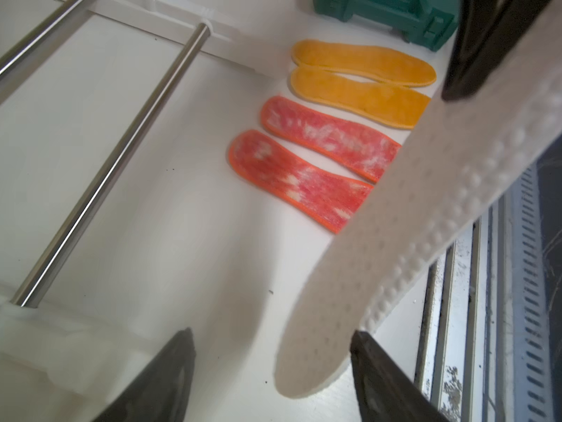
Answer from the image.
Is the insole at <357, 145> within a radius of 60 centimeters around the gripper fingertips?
Yes
